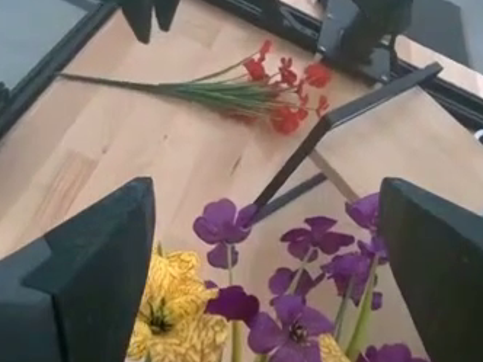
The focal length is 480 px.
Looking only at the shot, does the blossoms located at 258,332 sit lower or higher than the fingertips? Lower.
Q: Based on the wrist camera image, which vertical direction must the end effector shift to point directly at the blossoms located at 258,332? Down.
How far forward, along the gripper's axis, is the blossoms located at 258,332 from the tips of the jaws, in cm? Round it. About 6 cm.
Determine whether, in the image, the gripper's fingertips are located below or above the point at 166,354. Above.
